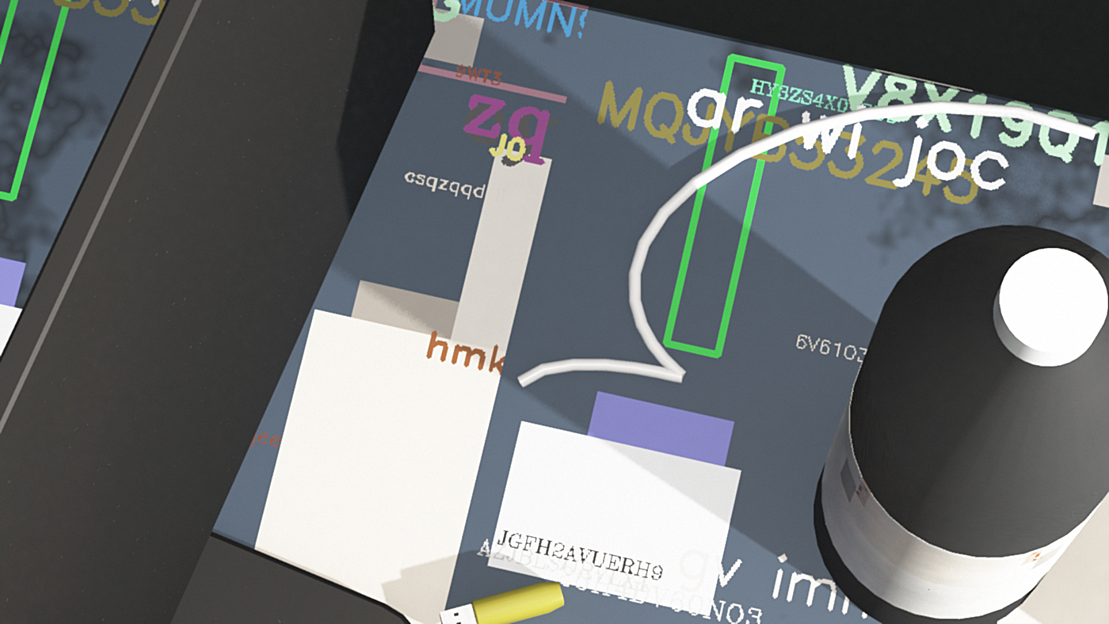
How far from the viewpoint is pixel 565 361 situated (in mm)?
1332

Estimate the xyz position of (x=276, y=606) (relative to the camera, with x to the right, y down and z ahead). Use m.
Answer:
(-0.099, 0.105, 1.303)

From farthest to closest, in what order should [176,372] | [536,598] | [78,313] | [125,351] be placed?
[536,598]
[176,372]
[125,351]
[78,313]

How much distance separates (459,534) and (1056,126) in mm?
267

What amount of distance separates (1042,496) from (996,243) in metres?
0.08

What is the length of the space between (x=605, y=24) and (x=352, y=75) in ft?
0.77

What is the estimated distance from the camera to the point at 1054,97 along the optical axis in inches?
82.02

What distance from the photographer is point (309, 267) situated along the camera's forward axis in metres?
1.22

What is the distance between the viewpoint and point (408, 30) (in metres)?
1.22

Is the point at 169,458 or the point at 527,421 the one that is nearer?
the point at 169,458

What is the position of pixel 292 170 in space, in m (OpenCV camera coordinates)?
(-0.080, -0.043, 1.115)

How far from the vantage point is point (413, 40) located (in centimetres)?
124.1

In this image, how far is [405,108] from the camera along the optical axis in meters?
1.36

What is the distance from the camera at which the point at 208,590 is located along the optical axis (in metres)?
1.30

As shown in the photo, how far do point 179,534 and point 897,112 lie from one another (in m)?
0.34

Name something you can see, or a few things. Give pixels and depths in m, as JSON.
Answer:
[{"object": "bottle", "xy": [971, 430], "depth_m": 1.067}]

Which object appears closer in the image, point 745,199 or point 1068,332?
point 1068,332

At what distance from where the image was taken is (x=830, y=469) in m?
1.25
